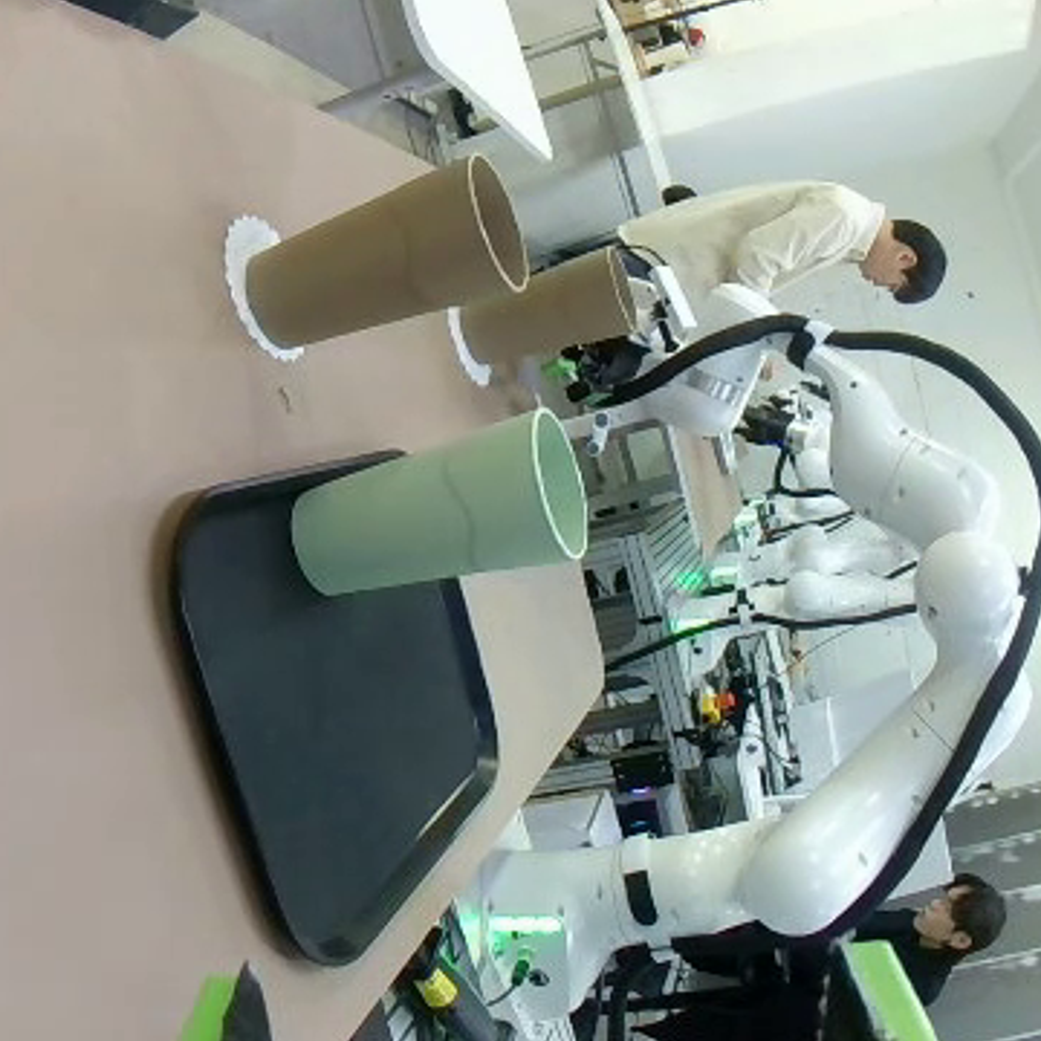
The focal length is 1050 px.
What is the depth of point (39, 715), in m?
0.390
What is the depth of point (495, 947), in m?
1.044
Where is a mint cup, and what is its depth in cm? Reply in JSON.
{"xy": [495, 501], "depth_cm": 54.8}
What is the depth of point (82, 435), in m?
0.448
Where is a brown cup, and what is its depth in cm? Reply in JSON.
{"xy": [432, 244], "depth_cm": 55.9}
